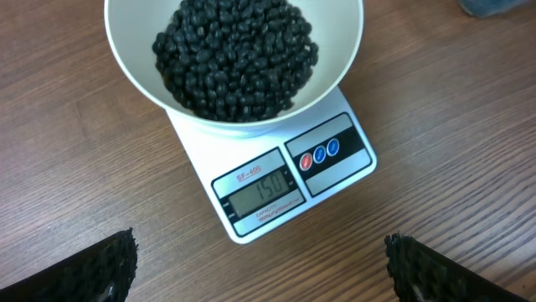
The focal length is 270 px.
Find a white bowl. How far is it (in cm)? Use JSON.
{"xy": [136, 18], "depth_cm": 20.0}
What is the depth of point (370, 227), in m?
0.260
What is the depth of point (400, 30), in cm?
30.1
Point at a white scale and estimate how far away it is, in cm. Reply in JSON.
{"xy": [270, 173], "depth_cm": 24.2}
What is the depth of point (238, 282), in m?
0.243
